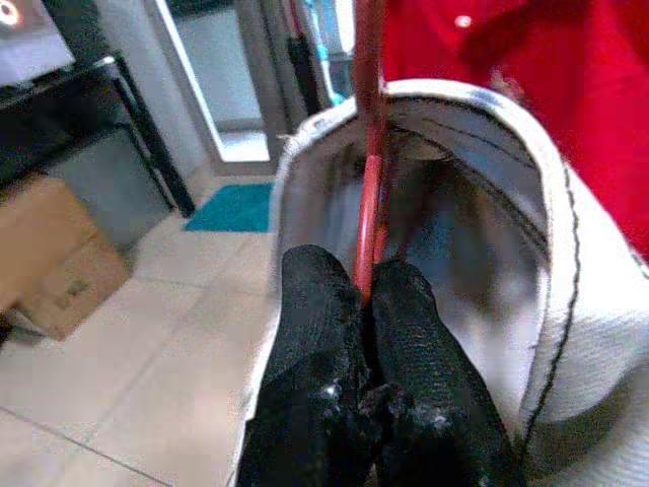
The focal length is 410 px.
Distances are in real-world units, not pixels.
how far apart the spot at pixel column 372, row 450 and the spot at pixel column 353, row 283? 31 mm
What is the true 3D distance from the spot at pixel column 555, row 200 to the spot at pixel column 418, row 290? 29 mm
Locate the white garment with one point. column 568, row 305
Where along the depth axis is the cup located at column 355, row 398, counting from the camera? I can't tell, because I don't see any cup.
